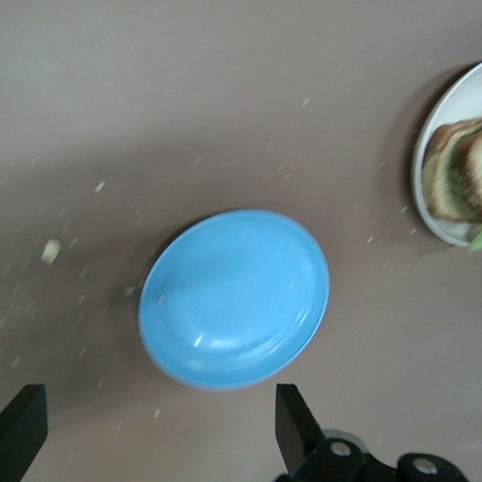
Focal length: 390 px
**Question:** Tell me whether the toasted slice at (481,151) is above or below the gripper axis in the wrist view, and how far. Report lengths in cm. A rough figure will do. Answer in JSON. Positive means down.
**Answer:** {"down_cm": -13}

**Question:** Right or left: which way to slide the gripper toward the toasted slice at (481,151)? Answer in JSON.
**Answer:** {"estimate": "right"}

**Question:** my fingertips and the plate at (236,291): how far apart? Report lengths in cm. A rough figure will do. Answer in JSON.
**Answer:** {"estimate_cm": 25}

**Question:** How far in front of the tool tip does the toasted slice at (481,151) sit along the gripper's axis, ignoring sideways offset? Report lengths in cm. A rough figure will do. Answer in JSON.
**Answer:** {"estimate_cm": 21}

